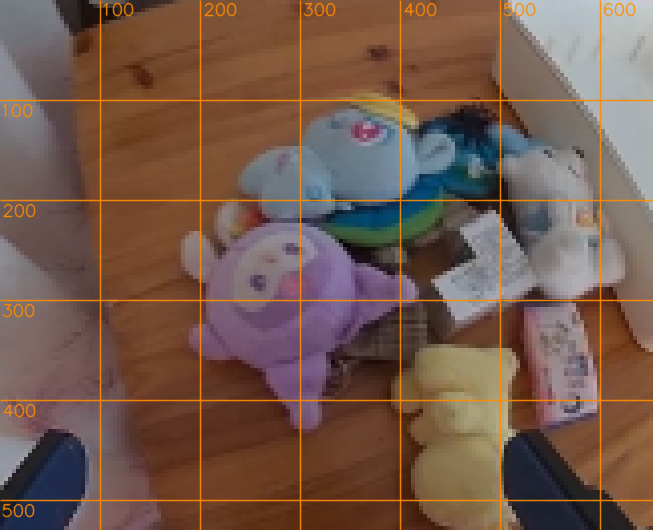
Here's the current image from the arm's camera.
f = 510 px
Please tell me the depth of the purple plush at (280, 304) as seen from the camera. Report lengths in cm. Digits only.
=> 26.8
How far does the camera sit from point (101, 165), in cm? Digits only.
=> 37.8
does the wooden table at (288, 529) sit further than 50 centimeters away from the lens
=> No.
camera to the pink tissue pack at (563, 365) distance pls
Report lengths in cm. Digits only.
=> 29.8
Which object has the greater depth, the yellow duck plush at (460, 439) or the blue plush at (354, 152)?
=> blue plush
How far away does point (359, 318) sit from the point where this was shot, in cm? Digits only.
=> 27.7
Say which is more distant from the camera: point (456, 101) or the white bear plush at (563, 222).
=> point (456, 101)
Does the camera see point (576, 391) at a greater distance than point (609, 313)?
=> No.
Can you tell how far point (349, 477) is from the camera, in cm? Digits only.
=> 29.3
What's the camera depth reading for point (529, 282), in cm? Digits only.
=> 31.3
